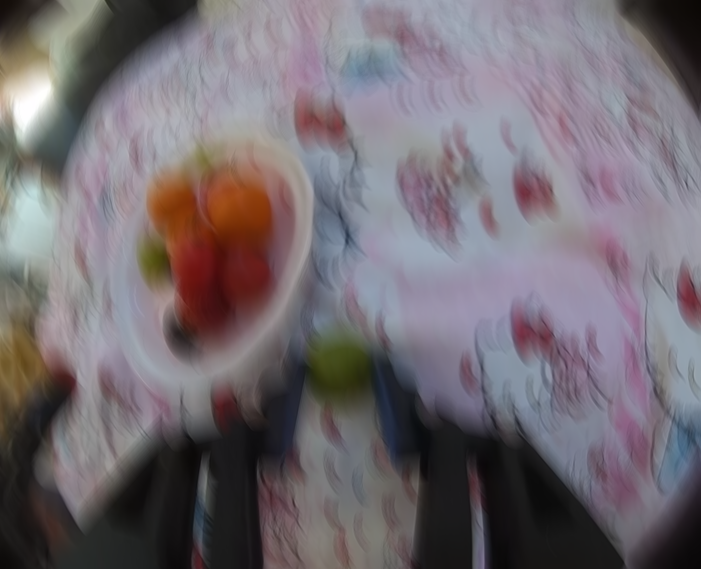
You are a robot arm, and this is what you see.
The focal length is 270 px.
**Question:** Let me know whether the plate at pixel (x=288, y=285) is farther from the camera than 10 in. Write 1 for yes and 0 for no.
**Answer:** 0

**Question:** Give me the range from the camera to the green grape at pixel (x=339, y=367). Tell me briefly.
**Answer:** 4 in, roughly.

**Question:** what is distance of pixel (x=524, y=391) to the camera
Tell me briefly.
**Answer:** Approximately 4 in.

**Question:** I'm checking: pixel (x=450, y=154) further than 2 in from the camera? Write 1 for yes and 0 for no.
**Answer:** 1

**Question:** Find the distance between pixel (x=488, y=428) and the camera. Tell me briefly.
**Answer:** Depth: 3 in.

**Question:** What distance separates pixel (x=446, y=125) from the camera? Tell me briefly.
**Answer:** Maybe 5 in.

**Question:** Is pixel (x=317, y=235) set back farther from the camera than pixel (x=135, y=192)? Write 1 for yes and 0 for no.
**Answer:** 0

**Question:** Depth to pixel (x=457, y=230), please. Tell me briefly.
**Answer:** About 5 in.

